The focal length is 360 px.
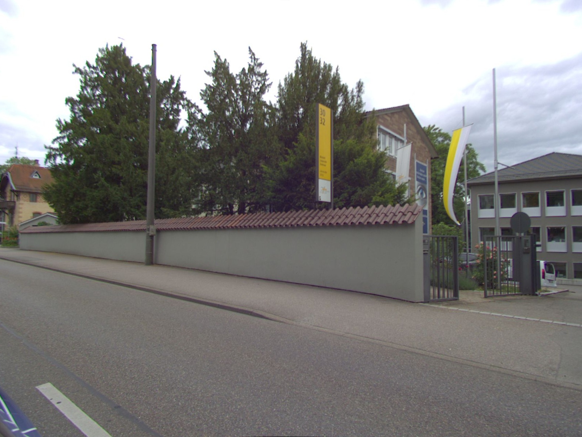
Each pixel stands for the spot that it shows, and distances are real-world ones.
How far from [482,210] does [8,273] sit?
139ft

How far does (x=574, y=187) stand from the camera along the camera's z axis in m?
36.1

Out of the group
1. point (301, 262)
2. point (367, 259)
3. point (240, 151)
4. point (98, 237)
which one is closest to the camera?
point (367, 259)

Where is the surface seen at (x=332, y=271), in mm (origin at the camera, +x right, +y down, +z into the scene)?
(1068, 1323, 9290)

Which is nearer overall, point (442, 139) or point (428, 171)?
point (428, 171)

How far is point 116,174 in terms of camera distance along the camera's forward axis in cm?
2094

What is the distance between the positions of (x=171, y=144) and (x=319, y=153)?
1285 centimetres

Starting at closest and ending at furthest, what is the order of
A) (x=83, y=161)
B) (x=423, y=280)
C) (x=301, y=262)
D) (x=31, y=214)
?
(x=423, y=280) < (x=301, y=262) < (x=83, y=161) < (x=31, y=214)

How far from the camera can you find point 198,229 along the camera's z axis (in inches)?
522

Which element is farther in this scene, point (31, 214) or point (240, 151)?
point (31, 214)

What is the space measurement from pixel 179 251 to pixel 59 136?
17.1 m

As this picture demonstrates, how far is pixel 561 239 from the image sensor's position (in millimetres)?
36903

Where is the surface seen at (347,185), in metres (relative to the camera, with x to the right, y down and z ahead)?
(1.67, -0.93, 10.61)

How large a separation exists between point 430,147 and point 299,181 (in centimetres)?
2242

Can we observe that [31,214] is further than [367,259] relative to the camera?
Yes

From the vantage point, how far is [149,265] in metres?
15.0

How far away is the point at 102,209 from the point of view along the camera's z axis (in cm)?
2225

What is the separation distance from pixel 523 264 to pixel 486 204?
130 ft

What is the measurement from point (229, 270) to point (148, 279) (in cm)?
253

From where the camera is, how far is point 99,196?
70.8 ft

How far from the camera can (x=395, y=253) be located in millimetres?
8218

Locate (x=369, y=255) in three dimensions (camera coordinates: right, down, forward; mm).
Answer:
(1866, 842, 8641)

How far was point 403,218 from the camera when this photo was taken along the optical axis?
7.99m
